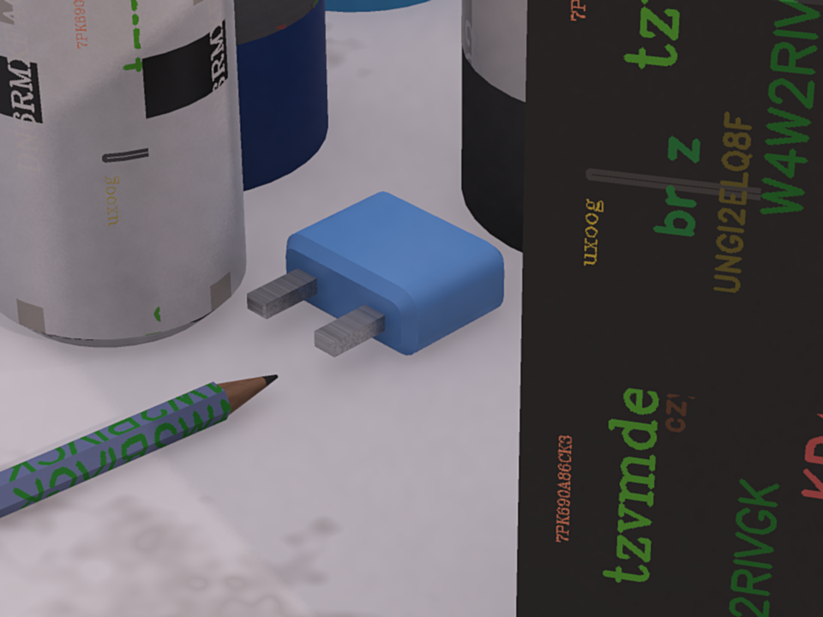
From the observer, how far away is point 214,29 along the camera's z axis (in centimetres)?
52.8

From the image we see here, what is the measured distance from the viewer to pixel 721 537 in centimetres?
38.7

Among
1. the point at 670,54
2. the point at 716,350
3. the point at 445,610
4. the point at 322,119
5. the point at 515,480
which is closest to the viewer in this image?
the point at 670,54

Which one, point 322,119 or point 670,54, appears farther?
point 322,119

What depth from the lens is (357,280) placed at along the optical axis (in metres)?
0.551

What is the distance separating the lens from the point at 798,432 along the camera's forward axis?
0.374 m

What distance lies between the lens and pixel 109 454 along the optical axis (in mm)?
512

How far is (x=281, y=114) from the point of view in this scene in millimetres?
614

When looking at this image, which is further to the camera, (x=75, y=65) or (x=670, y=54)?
(x=75, y=65)

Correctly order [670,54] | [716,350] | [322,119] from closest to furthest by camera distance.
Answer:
[670,54]
[716,350]
[322,119]

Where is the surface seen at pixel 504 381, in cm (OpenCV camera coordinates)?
(2.0, 1.6, 54.4)

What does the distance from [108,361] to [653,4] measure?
238mm

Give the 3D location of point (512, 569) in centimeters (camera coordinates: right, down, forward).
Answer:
(2.0, 5.1, 48.8)

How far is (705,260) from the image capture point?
36.2cm

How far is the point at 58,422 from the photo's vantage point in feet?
1.746

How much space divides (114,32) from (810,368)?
0.197 m

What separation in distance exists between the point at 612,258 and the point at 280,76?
0.836 ft

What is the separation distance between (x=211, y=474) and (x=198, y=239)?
58mm

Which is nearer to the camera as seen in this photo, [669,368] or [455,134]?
[669,368]

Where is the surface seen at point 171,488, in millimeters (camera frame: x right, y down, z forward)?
(-49, 37, 512)

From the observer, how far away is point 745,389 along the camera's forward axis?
0.372 m

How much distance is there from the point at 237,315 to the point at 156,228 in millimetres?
39

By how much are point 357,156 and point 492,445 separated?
0.131 m
